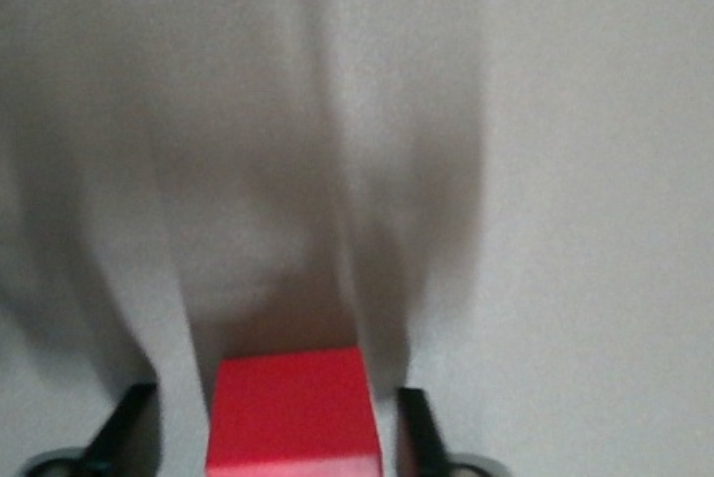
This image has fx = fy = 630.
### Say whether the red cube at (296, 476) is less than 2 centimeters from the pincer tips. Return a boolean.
False

